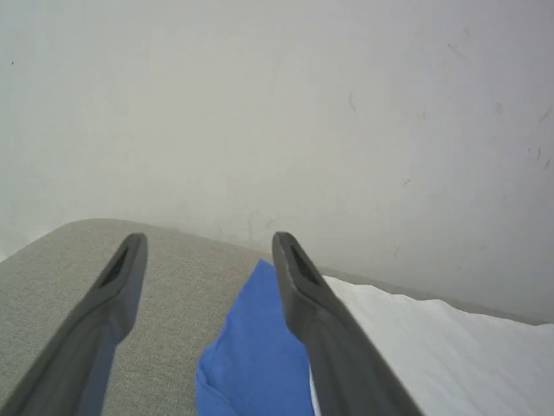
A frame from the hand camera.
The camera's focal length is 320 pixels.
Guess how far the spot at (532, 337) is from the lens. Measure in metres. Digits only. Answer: 0.371
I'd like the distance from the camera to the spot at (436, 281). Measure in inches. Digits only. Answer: 23.8
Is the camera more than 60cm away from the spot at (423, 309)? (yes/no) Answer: No
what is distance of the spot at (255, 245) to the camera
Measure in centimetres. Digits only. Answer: 62.1
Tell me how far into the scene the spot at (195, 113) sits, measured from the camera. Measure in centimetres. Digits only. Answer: 52.4
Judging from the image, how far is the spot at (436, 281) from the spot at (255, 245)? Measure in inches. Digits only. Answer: 12.6
